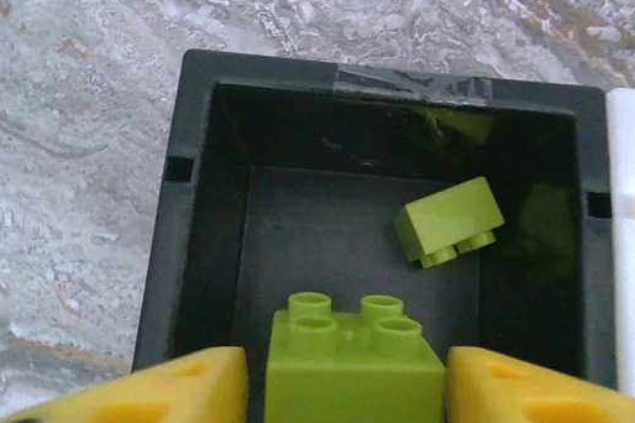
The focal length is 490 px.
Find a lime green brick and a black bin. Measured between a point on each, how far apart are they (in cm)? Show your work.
Lime green brick: pixel (352, 388), depth ~ 8.5 cm
Black bin: pixel (193, 254), depth ~ 12.7 cm
Difference across the image ~ 4.5 cm
Depth difference = 12.7 - 8.5 = 4.2 cm
Total distance = sqrt(difference across the image**2 + depth difference**2) = sqrt(4.5**2 + 4.2**2) = 6.2 cm
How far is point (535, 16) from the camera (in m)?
0.23
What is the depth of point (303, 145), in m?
0.17
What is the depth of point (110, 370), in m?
0.19
